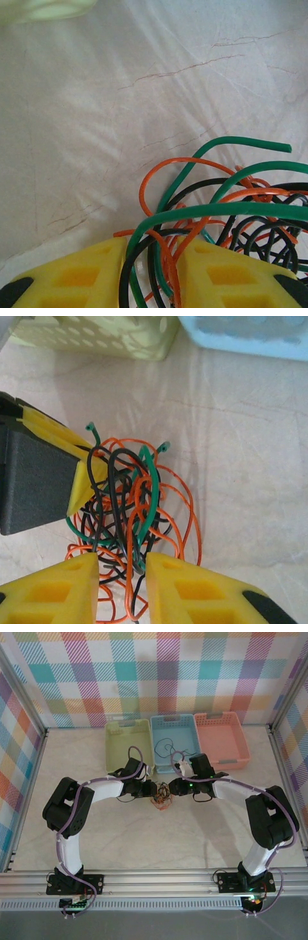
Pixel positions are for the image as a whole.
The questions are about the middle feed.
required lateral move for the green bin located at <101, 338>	Left
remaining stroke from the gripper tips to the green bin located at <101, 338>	129 mm
